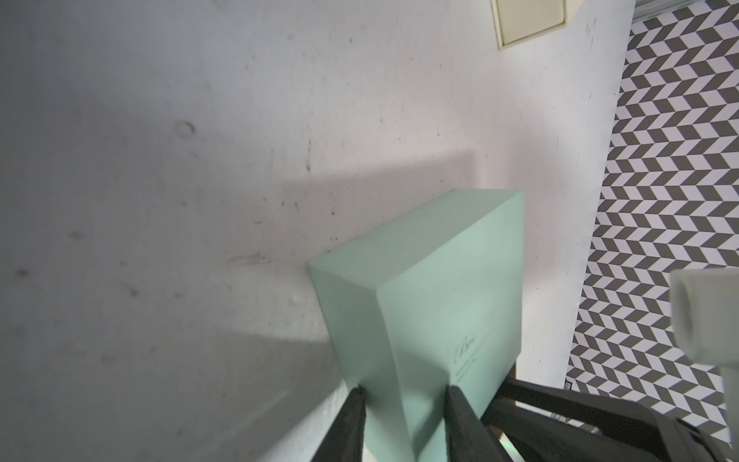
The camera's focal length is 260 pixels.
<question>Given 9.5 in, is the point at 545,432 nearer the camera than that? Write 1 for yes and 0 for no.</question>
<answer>1</answer>
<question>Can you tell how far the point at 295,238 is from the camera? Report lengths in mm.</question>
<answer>80 mm</answer>
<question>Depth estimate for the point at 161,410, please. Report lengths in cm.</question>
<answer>6.2 cm</answer>
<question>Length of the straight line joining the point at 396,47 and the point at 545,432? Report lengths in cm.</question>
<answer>16.3 cm</answer>
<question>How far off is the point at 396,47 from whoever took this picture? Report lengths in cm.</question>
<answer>9.7 cm</answer>
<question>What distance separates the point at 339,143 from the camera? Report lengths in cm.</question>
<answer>8.5 cm</answer>
